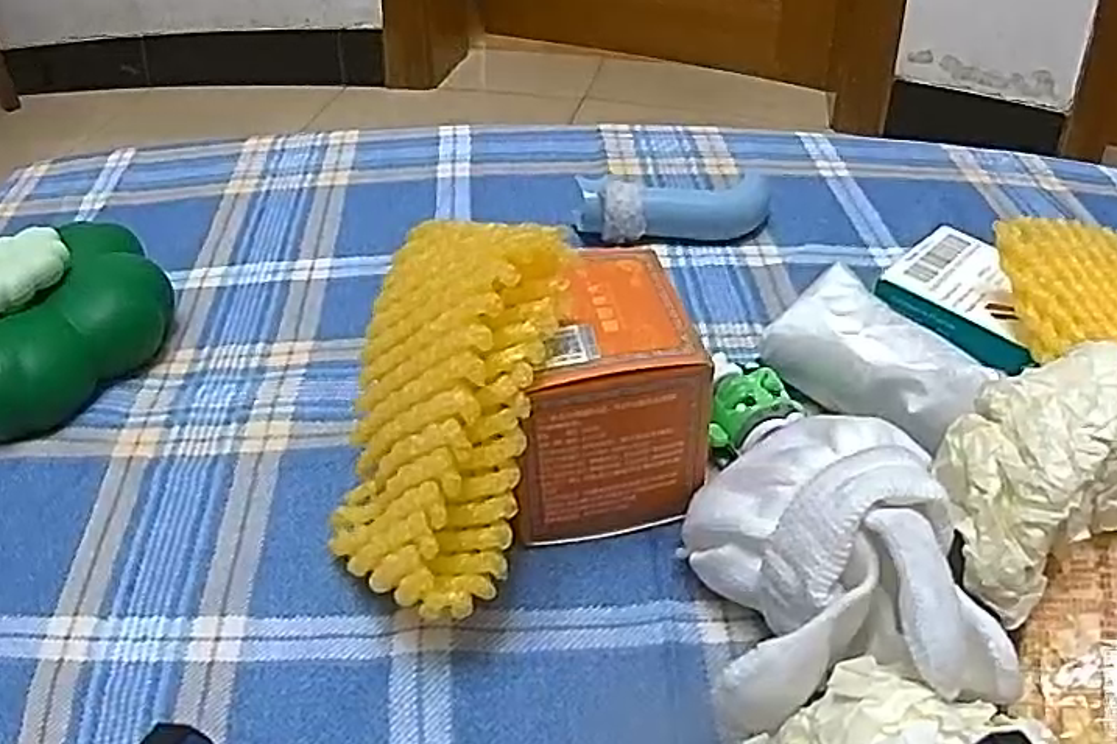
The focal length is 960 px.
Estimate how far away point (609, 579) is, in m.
0.21
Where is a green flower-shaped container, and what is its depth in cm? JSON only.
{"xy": [24, 371], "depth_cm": 23.3}
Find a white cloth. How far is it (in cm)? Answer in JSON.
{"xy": [1078, 447], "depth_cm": 17.2}
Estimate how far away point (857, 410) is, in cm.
24.5
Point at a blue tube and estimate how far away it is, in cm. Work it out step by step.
Position in the image: (620, 209)
Edge pixels: (576, 213), (768, 204)
Apparent span = √((768 - 576)² + (213 - 204)²) = 192 px
True span ≈ 6.7 cm
Distance from the camera = focal length × true span / apparent span = 960 × 6.7 / 192 = 33.5 cm
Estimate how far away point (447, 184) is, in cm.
34.9
